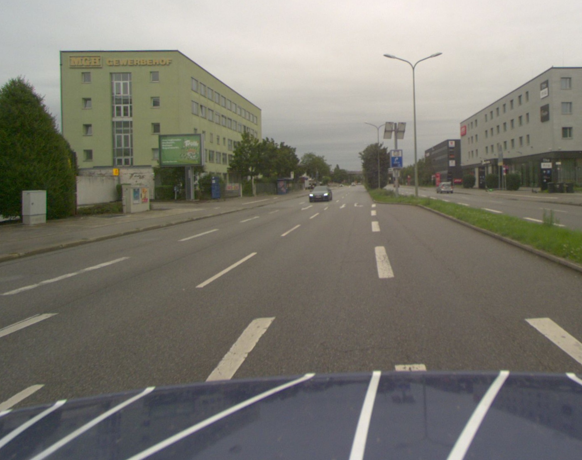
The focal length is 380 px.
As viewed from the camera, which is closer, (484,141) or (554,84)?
(554,84)

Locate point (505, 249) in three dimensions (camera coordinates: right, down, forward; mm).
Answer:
(4997, 505, 8007)

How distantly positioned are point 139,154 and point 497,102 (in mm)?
56038

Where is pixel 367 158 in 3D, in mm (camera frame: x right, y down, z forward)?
(13474, -12128, 62819)

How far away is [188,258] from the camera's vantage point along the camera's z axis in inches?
408

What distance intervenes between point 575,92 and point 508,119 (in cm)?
1521

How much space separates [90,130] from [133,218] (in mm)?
39795

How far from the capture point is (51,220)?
19793 mm

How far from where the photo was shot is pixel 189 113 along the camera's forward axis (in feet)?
178

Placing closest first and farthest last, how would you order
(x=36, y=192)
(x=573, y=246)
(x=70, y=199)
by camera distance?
(x=573, y=246) < (x=36, y=192) < (x=70, y=199)

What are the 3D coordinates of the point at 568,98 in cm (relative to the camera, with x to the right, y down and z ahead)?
(3412, -1590, 3871)

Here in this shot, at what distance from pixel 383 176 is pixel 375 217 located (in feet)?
154

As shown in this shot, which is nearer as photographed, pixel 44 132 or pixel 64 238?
pixel 64 238

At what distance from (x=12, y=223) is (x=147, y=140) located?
36281mm

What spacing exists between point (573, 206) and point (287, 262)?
69.7 feet

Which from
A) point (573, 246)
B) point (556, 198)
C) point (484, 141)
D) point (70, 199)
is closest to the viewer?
point (573, 246)

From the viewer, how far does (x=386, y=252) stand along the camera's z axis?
29.4 ft

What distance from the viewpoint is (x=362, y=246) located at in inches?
390

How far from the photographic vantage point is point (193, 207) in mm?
29815

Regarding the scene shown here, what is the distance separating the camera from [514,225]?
10161mm

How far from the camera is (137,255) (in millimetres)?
11360

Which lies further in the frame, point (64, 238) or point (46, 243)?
point (64, 238)

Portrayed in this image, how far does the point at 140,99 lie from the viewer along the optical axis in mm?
52435
